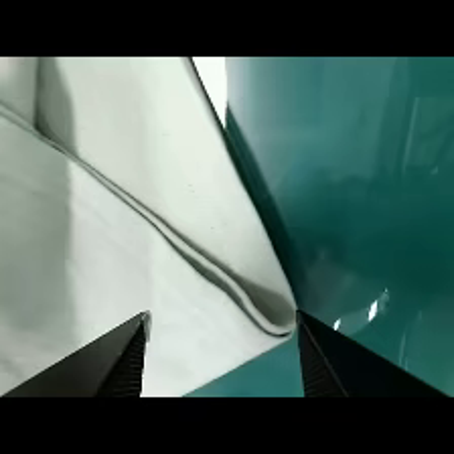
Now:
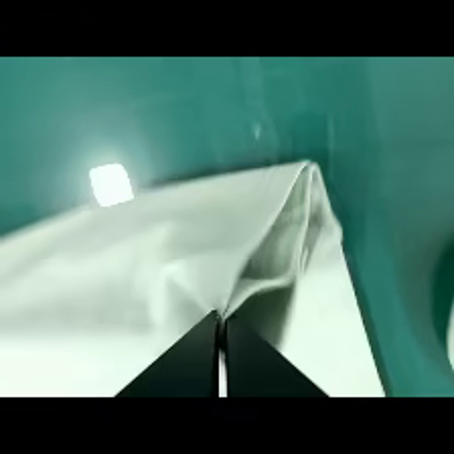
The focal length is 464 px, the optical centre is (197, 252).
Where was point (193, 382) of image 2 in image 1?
on the gripper
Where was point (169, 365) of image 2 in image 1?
on the gripper
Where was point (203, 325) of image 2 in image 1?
on the gripper
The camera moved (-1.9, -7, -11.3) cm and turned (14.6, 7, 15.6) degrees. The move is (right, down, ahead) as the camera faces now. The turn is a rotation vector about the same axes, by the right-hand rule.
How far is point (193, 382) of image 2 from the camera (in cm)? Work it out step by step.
In image 1: it moves with the camera, so can't triangulate
Estimated depth ≈ 11.1 cm
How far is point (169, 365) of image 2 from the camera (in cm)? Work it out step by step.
In image 1: it moves with the camera, so can't triangulate
Estimated depth ≈ 11.9 cm
